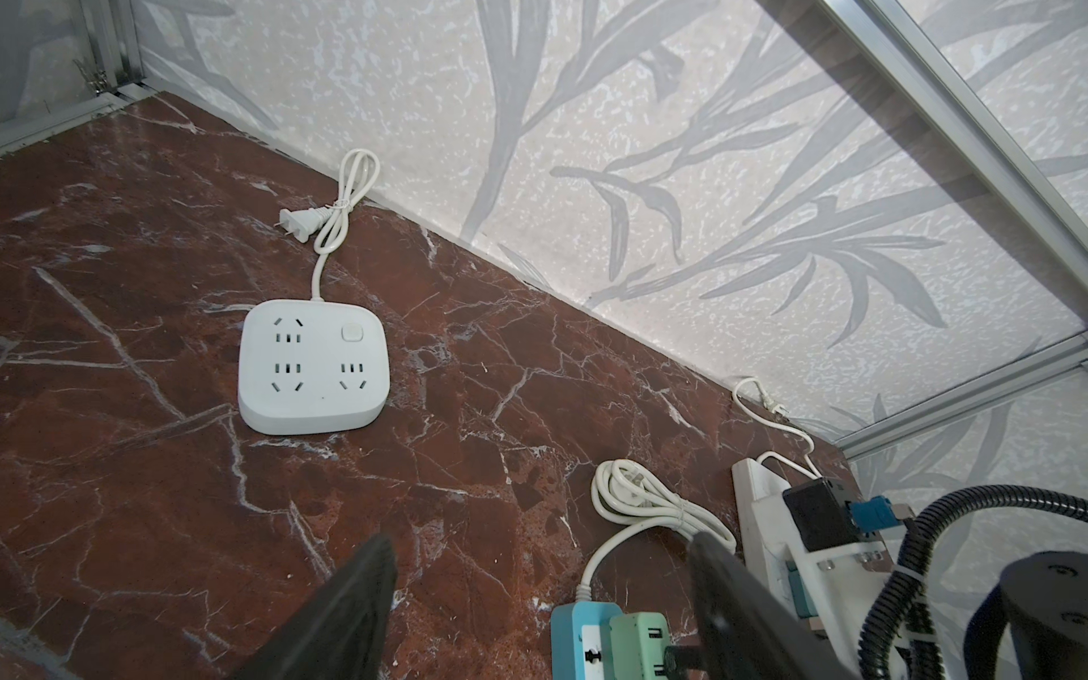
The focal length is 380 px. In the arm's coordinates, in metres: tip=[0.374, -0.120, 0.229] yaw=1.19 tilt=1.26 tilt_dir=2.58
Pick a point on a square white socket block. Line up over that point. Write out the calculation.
Square white socket block: at (312, 364)
Going straight down, the gripper lands at: (355, 656)
Offset right in the image ≈ -0.086 m
Offset up in the image ≈ 0.155 m
Image right, in the arm's axes = (cos(yaw), sin(yaw)) = (cos(1.19), sin(1.19)) = (0.372, 0.928)
Image up, in the arm's axes = (-sin(yaw), cos(yaw)) = (-0.928, 0.372)
Move = offset right * image right + offset up * image up = -0.086 * (0.372, 0.928) + 0.155 * (-0.928, 0.372) = (-0.176, -0.022) m
New position = tip + move = (0.374, -0.120) + (-0.176, -0.022) = (0.198, -0.142) m
Distance to move = sqrt((-0.176)^2 + (-0.022)^2) = 0.177 m
Lined up already (within 0.02 m)? 0.177 >= 0.02, so no
